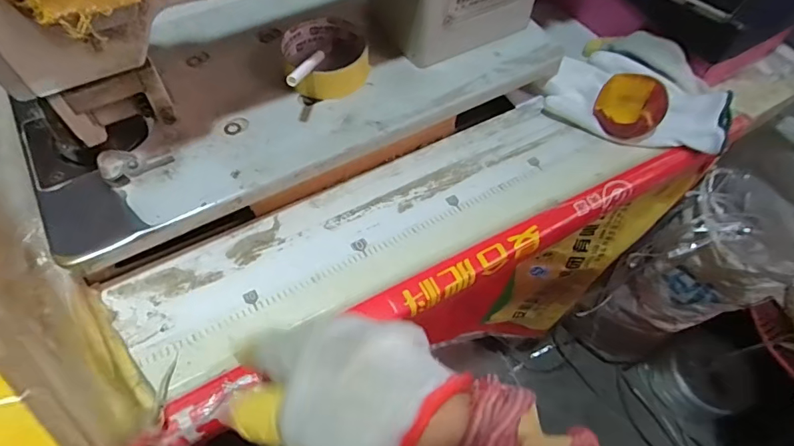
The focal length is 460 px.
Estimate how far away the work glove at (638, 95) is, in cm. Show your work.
Edges: (549, 80), (726, 142)
True size ~ 20.0 cm
Apparent size = sqrt((726 - 549)**2 + (142 - 80)**2) = 188 px
Distance from the camera = focal length * true size / apparent size = 460 * 20.0 / 188 = 48.9 cm
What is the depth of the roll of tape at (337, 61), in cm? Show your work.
Edges: (281, 52), (368, 52)
True size ~ 8.3 cm
Apparent size = 368 - 281 = 87 px
Distance from the camera = focal length * true size / apparent size = 460 * 8.3 / 87 = 43.9 cm
